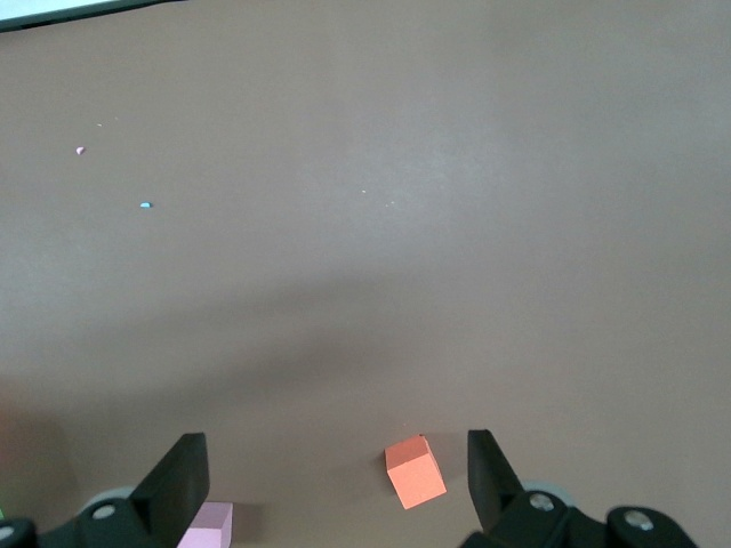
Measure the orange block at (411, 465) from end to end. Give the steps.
Physical size ≈ 8.0 cm
Edges: (401, 442), (426, 500)
Size in pixels = √((426 − 401)² + (500 − 442)²) = 63 px
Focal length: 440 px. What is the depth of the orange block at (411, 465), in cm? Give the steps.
Depth = focal length × physical size ÷ size in pixels = 440 × 8.0 ÷ 63 = 55.9 cm
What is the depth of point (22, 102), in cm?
56.2
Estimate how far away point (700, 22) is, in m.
0.58
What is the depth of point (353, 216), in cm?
59.0
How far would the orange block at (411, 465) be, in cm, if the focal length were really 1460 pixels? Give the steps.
Depth = focal length × physical size ÷ size in pixels = 1460 × 8.0 ÷ 63 = 185.4 cm
